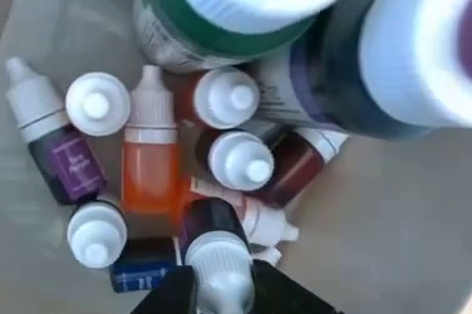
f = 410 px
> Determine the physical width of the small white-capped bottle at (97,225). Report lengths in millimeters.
Maybe 18 millimeters.
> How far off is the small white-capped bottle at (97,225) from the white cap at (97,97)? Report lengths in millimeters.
Looks like 36 millimeters.
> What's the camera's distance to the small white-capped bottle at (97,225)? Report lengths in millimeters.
About 120 millimeters from the camera.
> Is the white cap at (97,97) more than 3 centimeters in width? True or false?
False.
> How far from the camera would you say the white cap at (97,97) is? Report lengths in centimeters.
Maybe 11.0 centimeters.
